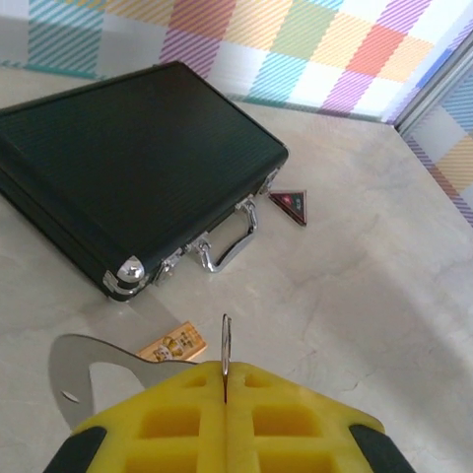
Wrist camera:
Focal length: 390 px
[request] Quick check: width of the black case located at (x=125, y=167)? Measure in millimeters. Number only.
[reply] 242
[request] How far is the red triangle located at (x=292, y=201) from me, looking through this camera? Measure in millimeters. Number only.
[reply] 531
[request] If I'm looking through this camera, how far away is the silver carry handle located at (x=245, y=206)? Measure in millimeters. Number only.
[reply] 452
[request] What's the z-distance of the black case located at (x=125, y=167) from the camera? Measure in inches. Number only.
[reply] 14.3
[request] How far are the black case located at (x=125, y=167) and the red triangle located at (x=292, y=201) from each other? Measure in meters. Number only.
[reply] 0.252
